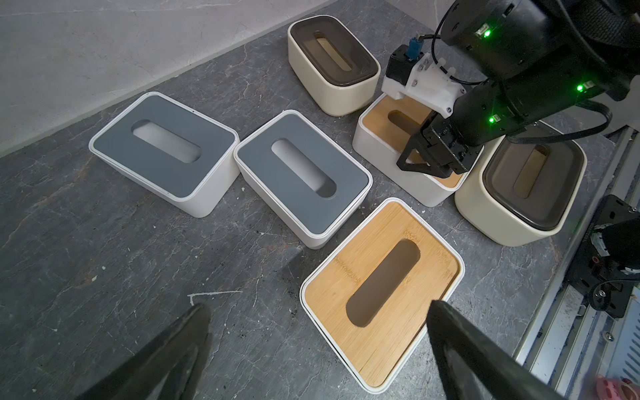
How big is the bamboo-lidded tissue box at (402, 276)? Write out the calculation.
True size ~ 17.8 cm
Endpoints: (332, 348), (441, 237)
Size in pixels = sqrt((441 - 332)**2 + (348 - 237)**2) = 156 px
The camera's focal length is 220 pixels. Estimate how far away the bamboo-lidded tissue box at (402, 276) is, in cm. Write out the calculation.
Distance from the camera = focal length * true size / size in pixels = 220 * 17.8 / 156 = 25.1 cm
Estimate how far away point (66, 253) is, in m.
0.30
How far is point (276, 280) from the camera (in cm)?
30.3
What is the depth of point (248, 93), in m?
0.45
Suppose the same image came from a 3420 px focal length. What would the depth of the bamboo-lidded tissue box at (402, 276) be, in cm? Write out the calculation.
Distance from the camera = focal length * true size / size in pixels = 3420 * 17.8 / 156 = 390.2 cm
